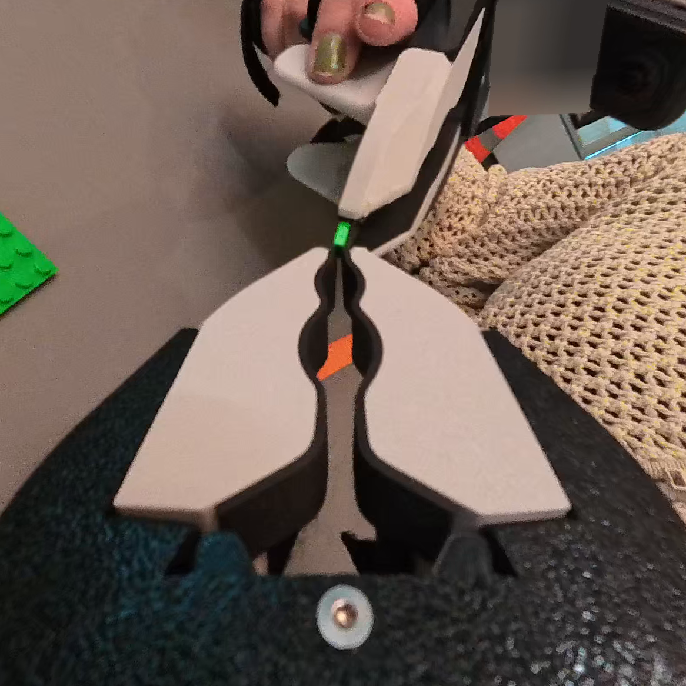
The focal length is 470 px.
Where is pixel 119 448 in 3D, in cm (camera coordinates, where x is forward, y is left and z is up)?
(7.4, 3.4, -1.5)

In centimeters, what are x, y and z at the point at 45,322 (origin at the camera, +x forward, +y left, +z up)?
(15.5, 9.7, 0.8)

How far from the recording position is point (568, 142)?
12.980ft

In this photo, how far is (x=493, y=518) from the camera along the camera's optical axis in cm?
6.7

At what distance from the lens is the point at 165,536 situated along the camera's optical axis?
64 mm

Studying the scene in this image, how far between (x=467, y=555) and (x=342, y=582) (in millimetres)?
17

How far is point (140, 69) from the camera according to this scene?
8.64 inches

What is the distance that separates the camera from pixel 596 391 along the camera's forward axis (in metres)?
0.23

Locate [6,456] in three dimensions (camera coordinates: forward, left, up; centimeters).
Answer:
(13.8, 9.5, -3.0)

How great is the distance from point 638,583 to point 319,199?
0.30 meters

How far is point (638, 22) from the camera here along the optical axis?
0.17 metres

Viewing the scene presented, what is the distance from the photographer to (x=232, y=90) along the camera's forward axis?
0.28m

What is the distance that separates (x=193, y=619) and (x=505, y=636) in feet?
0.10

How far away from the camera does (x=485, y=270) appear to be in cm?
34.1

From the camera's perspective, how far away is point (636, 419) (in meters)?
0.21
